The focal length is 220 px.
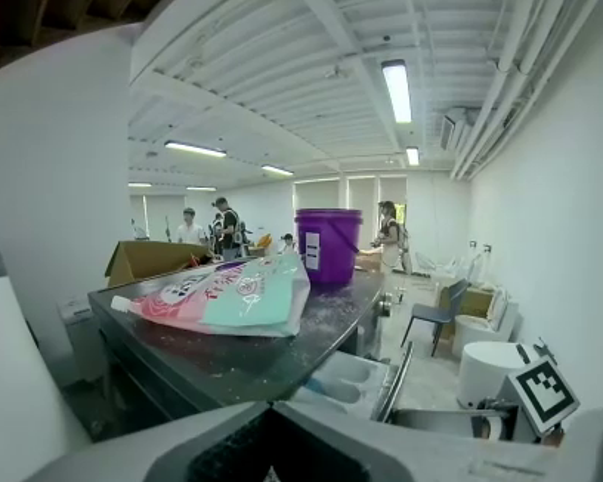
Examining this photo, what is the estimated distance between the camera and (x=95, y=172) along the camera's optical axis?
3.329 feet

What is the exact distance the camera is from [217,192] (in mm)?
4900

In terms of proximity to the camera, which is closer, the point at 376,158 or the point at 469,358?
the point at 469,358

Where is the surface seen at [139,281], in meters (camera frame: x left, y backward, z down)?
(0.420, -0.484, 0.090)

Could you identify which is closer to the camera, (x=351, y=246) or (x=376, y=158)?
(x=351, y=246)

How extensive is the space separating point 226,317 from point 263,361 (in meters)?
0.063

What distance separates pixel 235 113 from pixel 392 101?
1978 millimetres

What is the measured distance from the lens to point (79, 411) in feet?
2.107

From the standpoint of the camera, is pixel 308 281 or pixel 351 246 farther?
pixel 351 246

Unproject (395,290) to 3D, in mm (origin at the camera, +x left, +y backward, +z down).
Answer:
(-1680, -3822, 824)

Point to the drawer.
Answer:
[346,377]

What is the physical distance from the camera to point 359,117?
10.673ft

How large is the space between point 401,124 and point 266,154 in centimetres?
259.7

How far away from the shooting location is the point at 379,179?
510.5cm

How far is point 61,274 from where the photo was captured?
0.799 m

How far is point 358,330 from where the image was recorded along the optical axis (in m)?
0.294

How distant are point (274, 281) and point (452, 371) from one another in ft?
7.635

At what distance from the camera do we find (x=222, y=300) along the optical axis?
0.756 ft
